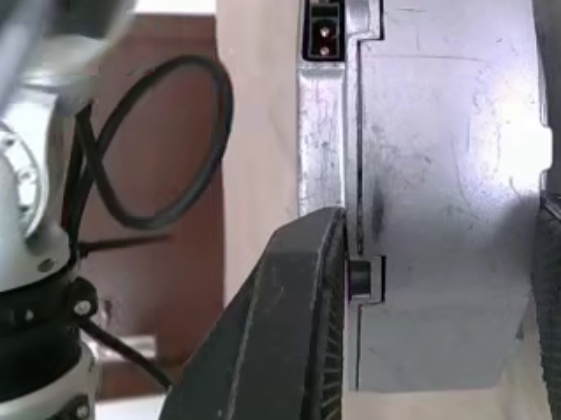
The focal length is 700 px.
Seen from the camera, the thick silver disc near (442, 215) lies at a depth of 0.09 m.
Taking depth into account, the thick silver disc near (442, 215) and the spot at pixel (201, 362) are 0.04 m apart.
The spot at pixel (521, 296) appears at a camera distance of 0.10 m.
The camera depth at the spot at pixel (201, 362) is 0.07 m.
